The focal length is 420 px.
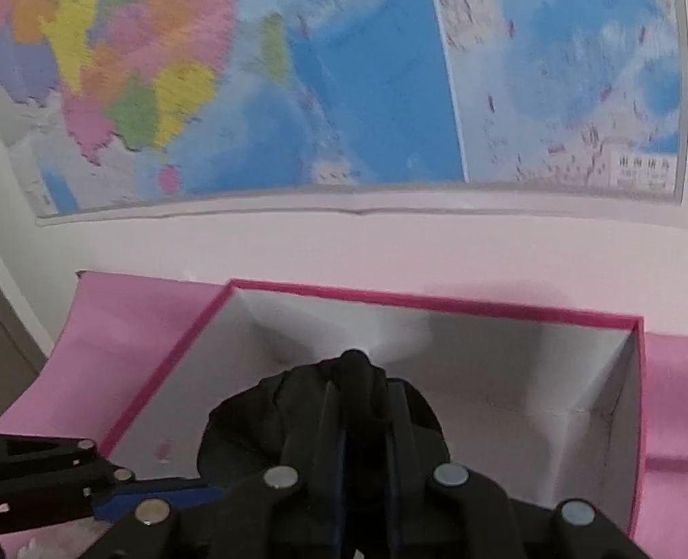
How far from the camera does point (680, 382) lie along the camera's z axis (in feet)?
0.665

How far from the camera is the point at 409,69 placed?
8.30 inches

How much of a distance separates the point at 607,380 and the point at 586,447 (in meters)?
0.048

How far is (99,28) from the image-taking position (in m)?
0.291

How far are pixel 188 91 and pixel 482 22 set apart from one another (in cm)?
22.7

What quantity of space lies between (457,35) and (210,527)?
0.755 ft

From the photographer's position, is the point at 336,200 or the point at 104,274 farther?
the point at 104,274

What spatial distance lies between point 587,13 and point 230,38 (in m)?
0.223

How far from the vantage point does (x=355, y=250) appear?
0.316 m

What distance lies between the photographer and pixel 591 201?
0.674ft

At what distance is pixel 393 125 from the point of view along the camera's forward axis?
0.781ft

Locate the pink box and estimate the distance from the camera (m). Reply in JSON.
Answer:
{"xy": [434, 303], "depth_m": 0.234}

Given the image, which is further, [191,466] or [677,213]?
[191,466]

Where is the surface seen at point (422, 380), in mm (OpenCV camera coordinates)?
(56, 72, 290)

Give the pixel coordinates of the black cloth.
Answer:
(251, 421)

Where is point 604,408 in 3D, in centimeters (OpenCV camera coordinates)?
(16.9, 8.3, 22.3)

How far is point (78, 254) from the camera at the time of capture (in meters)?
0.613

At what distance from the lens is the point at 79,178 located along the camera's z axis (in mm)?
463
